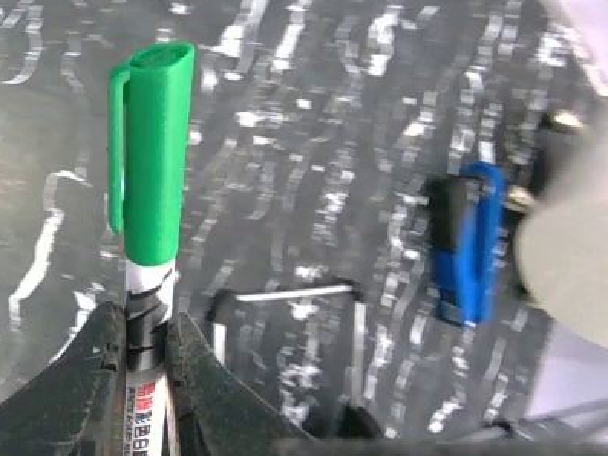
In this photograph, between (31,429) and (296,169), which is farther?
(296,169)

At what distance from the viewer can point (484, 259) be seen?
0.651 m

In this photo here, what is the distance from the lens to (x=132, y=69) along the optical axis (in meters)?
0.107

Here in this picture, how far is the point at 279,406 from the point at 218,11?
27.9 cm

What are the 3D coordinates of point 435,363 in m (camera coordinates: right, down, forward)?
(0.122, 0.131, 0.679)

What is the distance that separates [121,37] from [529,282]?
1.879 ft

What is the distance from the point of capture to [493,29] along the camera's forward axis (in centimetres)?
66.5

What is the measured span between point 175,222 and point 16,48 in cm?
20.8

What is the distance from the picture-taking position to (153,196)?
0.392ft

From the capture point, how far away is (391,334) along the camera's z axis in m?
0.604

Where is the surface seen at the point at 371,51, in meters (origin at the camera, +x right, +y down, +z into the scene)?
(0.047, -0.130, 0.511)

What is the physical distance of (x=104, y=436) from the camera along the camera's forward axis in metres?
0.075

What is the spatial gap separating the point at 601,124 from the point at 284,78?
0.422 metres

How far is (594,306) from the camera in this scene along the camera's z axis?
0.742 metres

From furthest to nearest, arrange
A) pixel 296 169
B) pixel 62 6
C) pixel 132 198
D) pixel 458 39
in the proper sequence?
1. pixel 458 39
2. pixel 296 169
3. pixel 62 6
4. pixel 132 198

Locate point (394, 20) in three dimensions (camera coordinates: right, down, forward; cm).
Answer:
(6.5, -15.7, 53.0)

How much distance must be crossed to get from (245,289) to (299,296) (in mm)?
60

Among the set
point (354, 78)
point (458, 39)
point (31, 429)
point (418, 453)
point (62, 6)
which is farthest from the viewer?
point (458, 39)

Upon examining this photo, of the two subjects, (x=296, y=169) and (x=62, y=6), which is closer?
(x=62, y=6)

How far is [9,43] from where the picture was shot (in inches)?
11.11

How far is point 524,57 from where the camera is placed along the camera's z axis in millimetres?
728

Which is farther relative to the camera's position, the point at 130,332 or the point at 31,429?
the point at 130,332

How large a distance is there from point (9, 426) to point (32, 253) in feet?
0.834
